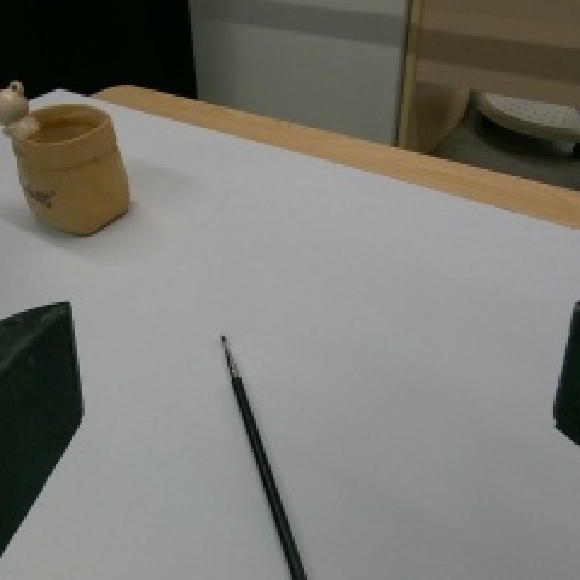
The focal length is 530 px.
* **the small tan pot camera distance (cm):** 37.6
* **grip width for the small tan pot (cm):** 7.2
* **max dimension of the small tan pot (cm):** 10.5
